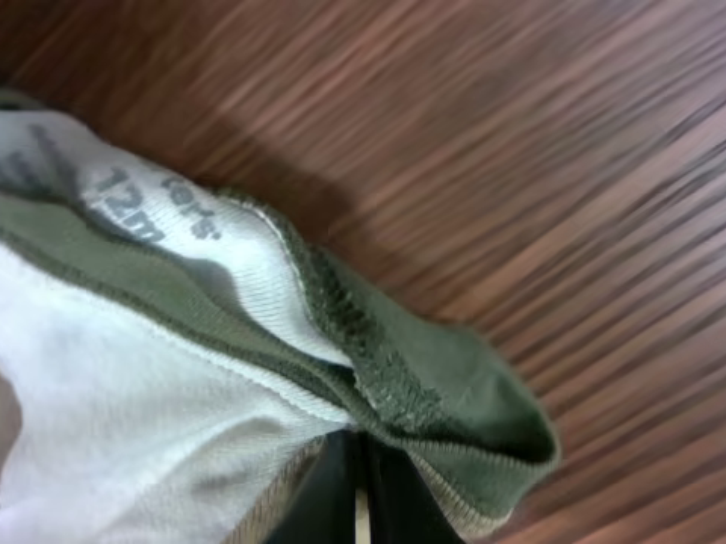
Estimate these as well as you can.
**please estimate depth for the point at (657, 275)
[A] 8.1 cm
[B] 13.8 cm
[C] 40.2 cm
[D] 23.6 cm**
A

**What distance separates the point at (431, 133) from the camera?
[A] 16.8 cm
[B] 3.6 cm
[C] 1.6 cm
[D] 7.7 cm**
D

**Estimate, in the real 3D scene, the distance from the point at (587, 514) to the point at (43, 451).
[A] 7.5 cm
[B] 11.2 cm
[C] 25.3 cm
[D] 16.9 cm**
B

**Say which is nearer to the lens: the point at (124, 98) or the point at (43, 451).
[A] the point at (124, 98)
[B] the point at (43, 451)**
A

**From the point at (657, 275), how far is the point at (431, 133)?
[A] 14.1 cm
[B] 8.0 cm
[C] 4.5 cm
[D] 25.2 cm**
C

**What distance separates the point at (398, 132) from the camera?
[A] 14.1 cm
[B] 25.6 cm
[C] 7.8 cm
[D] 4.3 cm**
C

